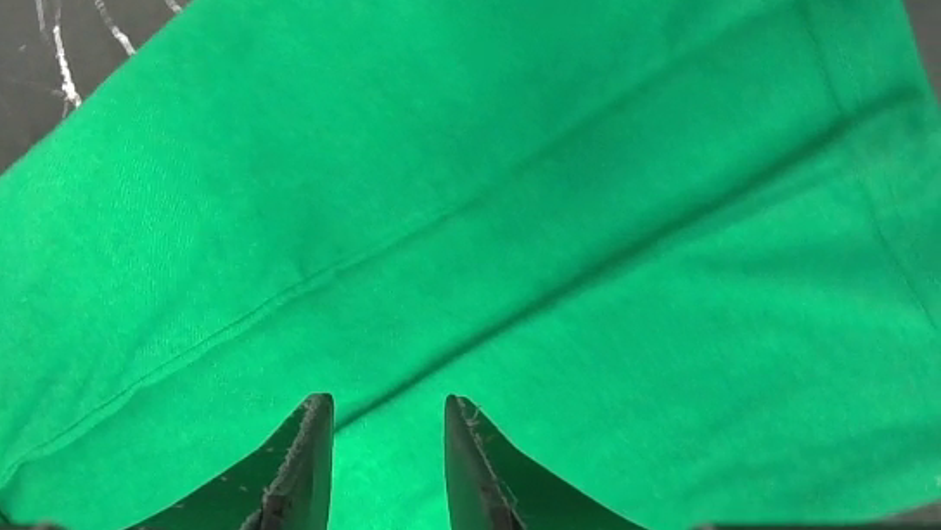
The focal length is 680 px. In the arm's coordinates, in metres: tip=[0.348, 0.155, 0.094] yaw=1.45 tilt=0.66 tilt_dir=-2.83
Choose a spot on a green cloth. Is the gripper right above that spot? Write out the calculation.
Green cloth: at (585, 167)
Spot straight below the gripper: (465, 321)
Gap right in the picture ~ 0.035 m
Gap up in the picture ~ 0.050 m
Picture right, in the arm's axes = (cos(yaw), sin(yaw)) = (cos(1.45), sin(1.45)) = (0.121, 0.993)
Picture up, in the arm's axes = (-sin(yaw), cos(yaw)) = (-0.993, 0.121)
Move = gap right * picture right + gap up * picture up = 0.035 * (0.121, 0.993) + 0.050 * (-0.993, 0.121) = (-0.045, 0.041) m
Goal = tip + move = (0.348, 0.155) + (-0.045, 0.041) = (0.303, 0.196) m
Length of the move = sqrt((-0.045)**2 + 0.041**2) = 0.061 m
Lined up (within 0.02 m)? 0.061 >= 0.02, so no
